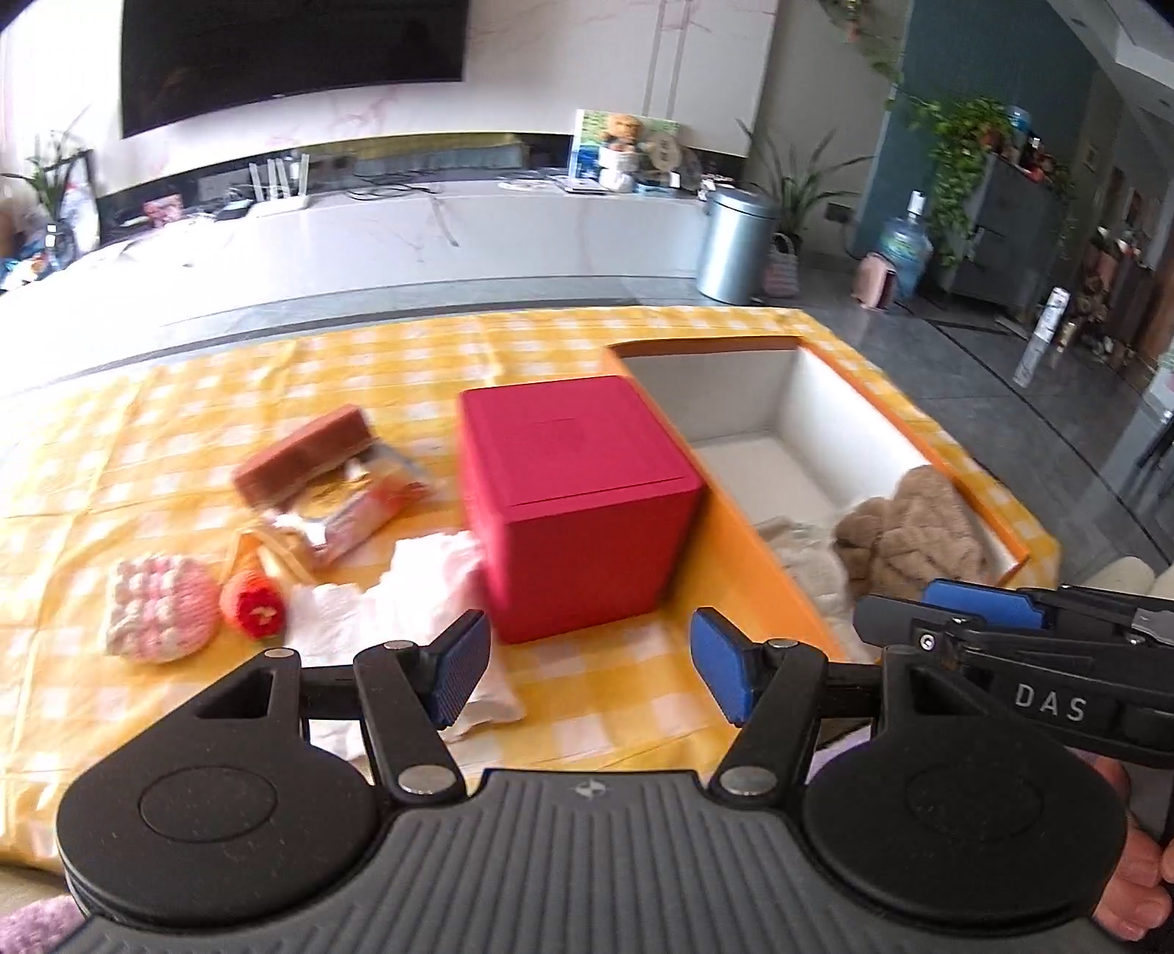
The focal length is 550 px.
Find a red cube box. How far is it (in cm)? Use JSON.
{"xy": [577, 506], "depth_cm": 27.5}
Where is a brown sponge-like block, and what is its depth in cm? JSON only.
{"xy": [305, 455], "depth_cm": 36.9}
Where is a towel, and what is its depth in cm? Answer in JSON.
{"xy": [910, 536], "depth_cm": 33.8}
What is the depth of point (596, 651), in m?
0.35
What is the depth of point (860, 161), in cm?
205.2
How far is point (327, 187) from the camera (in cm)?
152.9
